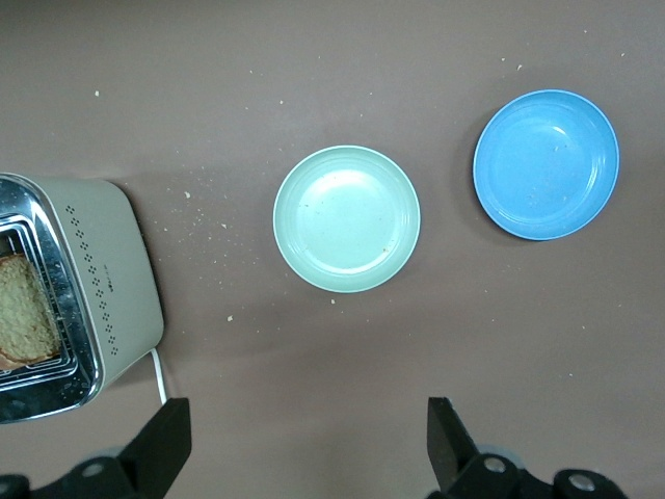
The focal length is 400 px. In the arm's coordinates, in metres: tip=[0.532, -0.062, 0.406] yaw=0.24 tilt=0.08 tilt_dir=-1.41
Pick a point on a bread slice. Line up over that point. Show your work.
Bread slice: at (28, 333)
Where the gripper would land: (330, 249)
Offset right in the image: about -0.291 m
Offset up in the image: about -0.046 m
Image right, in the arm's axes = (cos(yaw), sin(yaw)) = (cos(0.24), sin(0.24)) = (0.971, 0.238)
Image up, in the arm's axes = (-sin(yaw), cos(yaw)) = (-0.238, 0.971)
Move = offset right * image right + offset up * image up = -0.291 * (0.971, 0.238) + (-0.046) * (-0.238, 0.971) = (-0.272, -0.114) m
Goal = tip + move = (0.532, -0.062) + (-0.272, -0.114) = (0.260, -0.176) m
Length of the move = sqrt((-0.272)^2 + (-0.114)^2) = 0.295 m
Lined up before the move (within 0.02 m)? 0.295 >= 0.02, so no
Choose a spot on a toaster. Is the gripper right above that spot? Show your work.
Toaster: at (73, 226)
Where the gripper would land: (330, 249)
Offset right in the image: about -0.262 m
Offset up in the image: about 0.054 m
Image right, in the arm's axes = (cos(yaw), sin(yaw)) = (cos(0.24), sin(0.24)) = (0.971, 0.238)
Image up, in the arm's axes = (-sin(yaw), cos(yaw)) = (-0.238, 0.971)
Move = offset right * image right + offset up * image up = -0.262 * (0.971, 0.238) + 0.054 * (-0.238, 0.971) = (-0.267, -0.010) m
Goal = tip + move = (0.532, -0.062) + (-0.267, -0.010) = (0.265, -0.072) m
Length of the move = sqrt((-0.267)^2 + (-0.010)^2) = 0.267 m
Lined up (within 0.02 m)? 0.267 >= 0.02, so no
